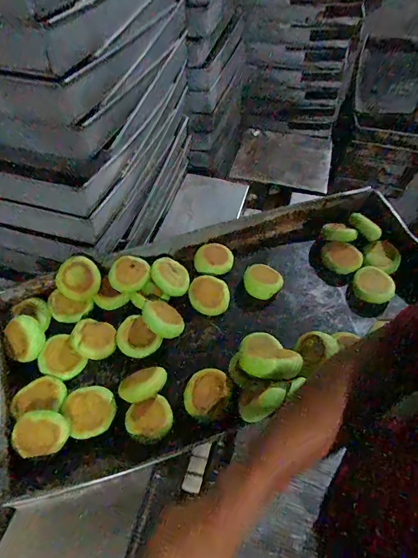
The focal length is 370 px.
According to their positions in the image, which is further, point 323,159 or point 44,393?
point 323,159

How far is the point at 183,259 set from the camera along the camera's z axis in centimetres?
75.9

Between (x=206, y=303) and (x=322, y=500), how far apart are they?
0.35m

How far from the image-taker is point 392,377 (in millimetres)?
532

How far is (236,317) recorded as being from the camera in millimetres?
677

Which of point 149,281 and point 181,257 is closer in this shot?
point 149,281

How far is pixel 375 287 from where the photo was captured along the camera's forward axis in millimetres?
715

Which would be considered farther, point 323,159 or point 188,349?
point 323,159

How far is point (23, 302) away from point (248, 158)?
30.02 inches

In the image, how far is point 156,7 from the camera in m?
0.76

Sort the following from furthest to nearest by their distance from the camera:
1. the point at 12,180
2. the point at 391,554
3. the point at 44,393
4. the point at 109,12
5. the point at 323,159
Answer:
1. the point at 323,159
2. the point at 109,12
3. the point at 12,180
4. the point at 44,393
5. the point at 391,554

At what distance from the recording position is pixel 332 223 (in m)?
0.77

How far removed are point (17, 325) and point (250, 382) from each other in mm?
397

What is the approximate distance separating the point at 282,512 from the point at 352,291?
41.0 centimetres

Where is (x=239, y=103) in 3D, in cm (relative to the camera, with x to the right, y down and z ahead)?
(8.6, -49.4, 103.1)

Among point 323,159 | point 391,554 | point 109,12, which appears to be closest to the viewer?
point 391,554

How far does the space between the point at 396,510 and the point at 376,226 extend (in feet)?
1.72

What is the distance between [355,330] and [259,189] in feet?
1.44

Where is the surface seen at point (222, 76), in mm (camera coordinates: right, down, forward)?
(36, -522, 945)

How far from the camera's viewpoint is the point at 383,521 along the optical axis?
47.8 cm

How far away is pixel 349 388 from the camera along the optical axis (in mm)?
543

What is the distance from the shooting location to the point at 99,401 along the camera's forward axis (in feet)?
1.91

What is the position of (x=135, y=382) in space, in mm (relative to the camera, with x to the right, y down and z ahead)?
(-116, 162, 578)
